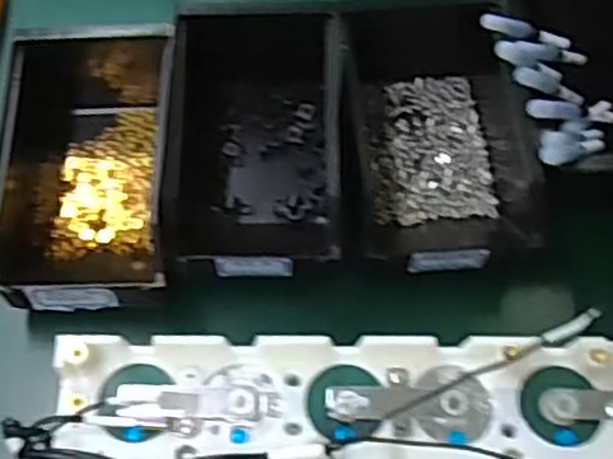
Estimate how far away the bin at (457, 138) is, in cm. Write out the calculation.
Edge pixels: (440, 3), (440, 272)
Actual span: about 17.4 cm
Apparent span = 272 - 3 = 269 px
Focal length: about 800 px
Distance = focal length * actual span / apparent span = 800 * 17.4 / 269 = 51.7 cm
